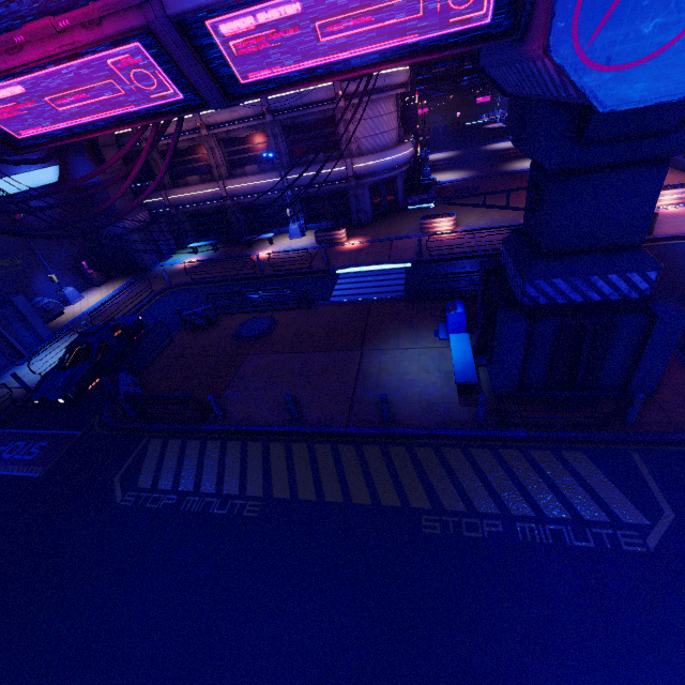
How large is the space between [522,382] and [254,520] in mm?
8368

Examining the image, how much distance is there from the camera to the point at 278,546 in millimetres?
8141

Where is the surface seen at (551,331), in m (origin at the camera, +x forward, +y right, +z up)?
(8.89, 5.43, 0.29)

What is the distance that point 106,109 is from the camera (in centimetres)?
626

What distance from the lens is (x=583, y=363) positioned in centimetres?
890

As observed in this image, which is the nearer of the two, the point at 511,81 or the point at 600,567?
the point at 600,567

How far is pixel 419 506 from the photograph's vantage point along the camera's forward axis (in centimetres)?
831

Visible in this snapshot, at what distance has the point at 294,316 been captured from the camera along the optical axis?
16625 mm

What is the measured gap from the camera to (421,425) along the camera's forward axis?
1002cm

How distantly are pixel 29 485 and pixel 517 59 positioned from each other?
55.3ft

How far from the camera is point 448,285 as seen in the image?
16797 mm

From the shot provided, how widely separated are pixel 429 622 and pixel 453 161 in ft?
143

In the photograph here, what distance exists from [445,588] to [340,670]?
7.98 ft

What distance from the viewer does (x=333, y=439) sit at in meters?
10.4

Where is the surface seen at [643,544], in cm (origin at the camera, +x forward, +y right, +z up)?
(691, 608, -407)

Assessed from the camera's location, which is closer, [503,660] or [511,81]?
[503,660]

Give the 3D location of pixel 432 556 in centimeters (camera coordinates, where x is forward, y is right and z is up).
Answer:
(740, 195, -461)

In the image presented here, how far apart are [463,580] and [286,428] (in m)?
6.14

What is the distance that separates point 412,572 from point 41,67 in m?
11.3

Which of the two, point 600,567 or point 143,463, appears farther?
point 143,463

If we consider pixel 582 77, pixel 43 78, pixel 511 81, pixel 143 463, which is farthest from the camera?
pixel 143 463

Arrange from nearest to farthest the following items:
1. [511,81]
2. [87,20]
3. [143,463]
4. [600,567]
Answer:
1. [87,20]
2. [600,567]
3. [511,81]
4. [143,463]

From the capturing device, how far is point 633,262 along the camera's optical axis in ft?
26.5
